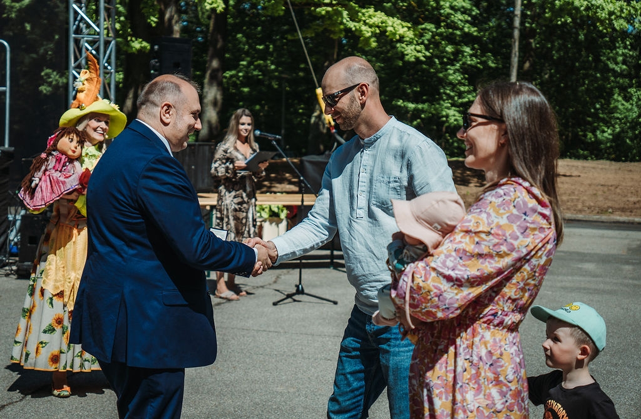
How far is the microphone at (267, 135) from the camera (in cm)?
771.3
